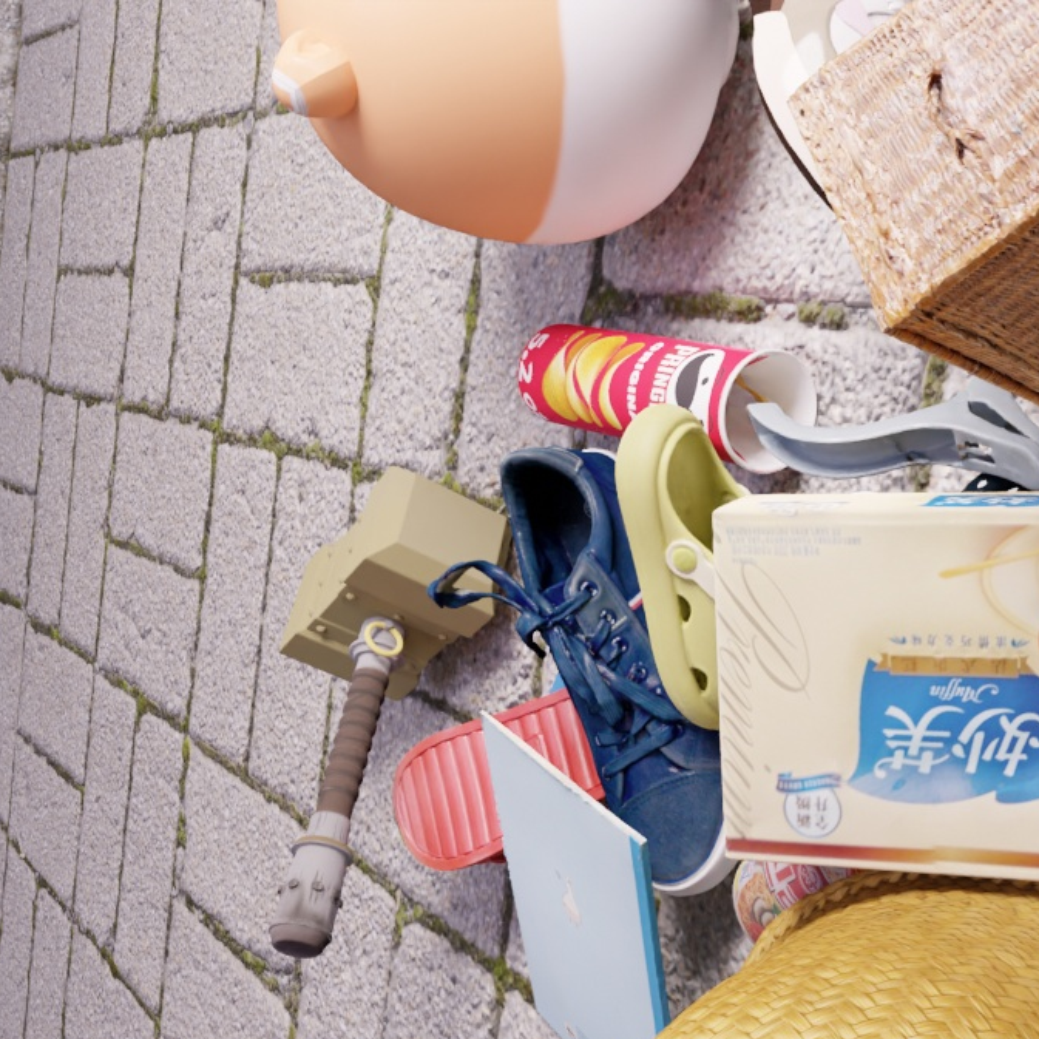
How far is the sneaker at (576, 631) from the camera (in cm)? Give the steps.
Edges: (519, 449), (683, 897)
Actual size across the view ≈ 28.3 cm
Size in the image = √((683 − 519)² + (897 − 449)²) = 477 px
Focal length ≈ 1420 px
Distance from the camera = focal length × actual size ÷ size in the image = 1420 × 28.3 ÷ 477 = 84.2 cm
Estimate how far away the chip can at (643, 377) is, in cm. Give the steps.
Edges: (516, 379), (816, 418)
Actual size across the view ≈ 18.6 cm
Size in the image = √((816 − 516)² + (418 − 379)²) = 303 px
Distance from the camera = focal length × actual size ÷ size in the image = 1420 × 18.6 ÷ 303 = 87.2 cm
